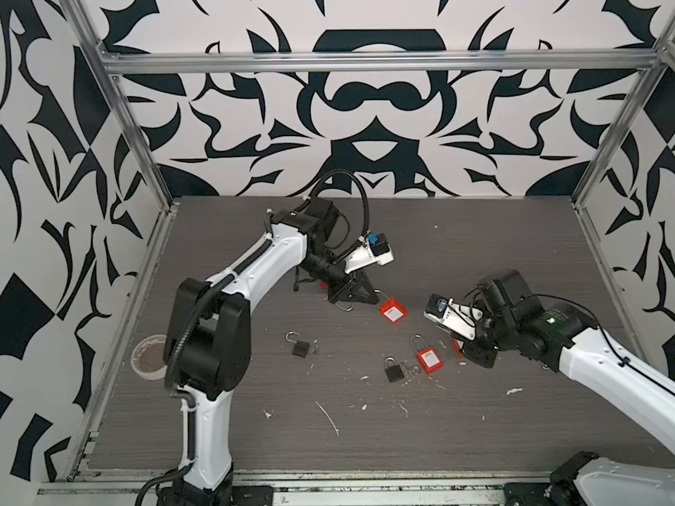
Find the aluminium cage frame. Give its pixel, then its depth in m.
(658, 56), 0.939 m
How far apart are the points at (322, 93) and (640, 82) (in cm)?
72.9
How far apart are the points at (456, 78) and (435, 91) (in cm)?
5.5
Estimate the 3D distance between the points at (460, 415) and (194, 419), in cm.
51.9
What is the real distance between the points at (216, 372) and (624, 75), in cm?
107.1
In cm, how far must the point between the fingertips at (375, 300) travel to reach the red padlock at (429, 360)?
18.3
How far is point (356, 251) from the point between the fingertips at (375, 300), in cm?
12.6
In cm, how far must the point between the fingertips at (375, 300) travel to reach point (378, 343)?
14.6
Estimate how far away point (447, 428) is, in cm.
84.9
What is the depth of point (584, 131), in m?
1.129
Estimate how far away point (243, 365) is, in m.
0.578
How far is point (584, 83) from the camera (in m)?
1.027
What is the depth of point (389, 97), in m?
1.056
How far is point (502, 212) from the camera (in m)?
1.269
